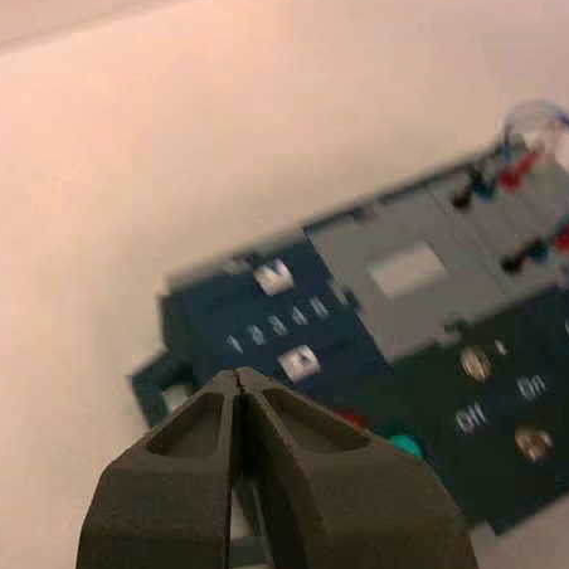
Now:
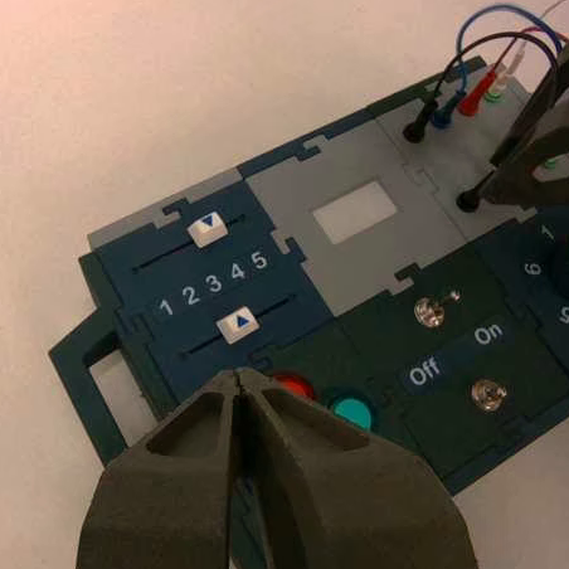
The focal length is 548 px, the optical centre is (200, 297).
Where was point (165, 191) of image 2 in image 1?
[235, 242]
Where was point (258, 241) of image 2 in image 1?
[319, 290]
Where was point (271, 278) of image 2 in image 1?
[329, 324]
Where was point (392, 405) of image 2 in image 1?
[441, 447]
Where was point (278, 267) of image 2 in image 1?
[337, 315]
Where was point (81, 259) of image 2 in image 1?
[159, 297]
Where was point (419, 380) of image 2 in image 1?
[467, 426]
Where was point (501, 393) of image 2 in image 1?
[545, 441]
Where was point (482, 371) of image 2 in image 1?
[526, 421]
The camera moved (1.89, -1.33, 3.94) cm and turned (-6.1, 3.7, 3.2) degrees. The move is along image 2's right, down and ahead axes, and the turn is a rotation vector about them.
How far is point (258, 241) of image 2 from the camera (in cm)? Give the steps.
Match in image 1: (319, 290)
Lens distortion: small
Without the rotation = (319, 290) rotated by (6.1, -3.7, -3.2) degrees = (281, 226)
Shift in x = 281 − 258 = 23 px
Pixels from centre = 281 − 200 = 81 px
Depth = (focal length × move right − pixels from centre × move ahead) / shift = (548 × 1.89 − 81 × 3.94) / 23 = (1035.72 − 319.14) / 23 = 716.58 / 23 = 31.2 cm
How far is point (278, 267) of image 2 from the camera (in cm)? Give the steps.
Match in image 1: (337, 315)
Lens distortion: small
Without the rotation = (337, 315) rotated by (6.1, -3.7, -3.2) degrees = (299, 250)
Shift in x = 299 − 278 = 21 px
Pixels from centre = 299 − 200 = 99 px
Depth = (focal length × move right − pixels from centre × move ahead) / shift = (548 × 1.89 − 99 × 3.94) / 21 = (1035.72 − 390.06) / 21 = 645.66 / 21 = 30.7 cm
